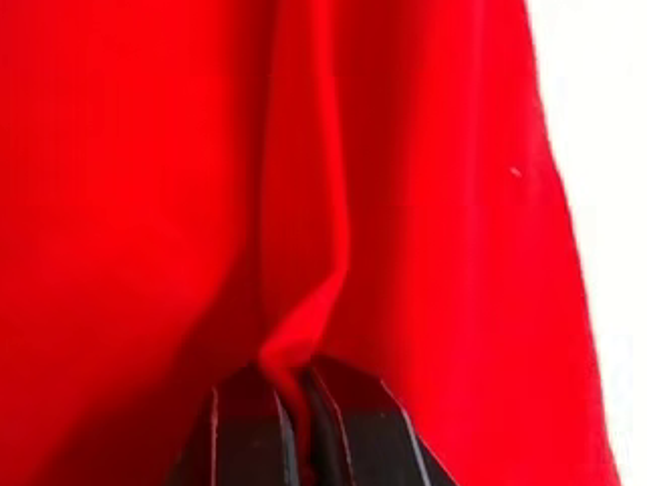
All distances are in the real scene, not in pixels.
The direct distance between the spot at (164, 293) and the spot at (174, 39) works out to 0.036 meters.
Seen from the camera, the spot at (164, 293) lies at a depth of 0.097 meters.
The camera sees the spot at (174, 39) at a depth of 0.108 meters.
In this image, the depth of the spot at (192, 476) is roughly 0.068 meters.
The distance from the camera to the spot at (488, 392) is 0.105 meters.
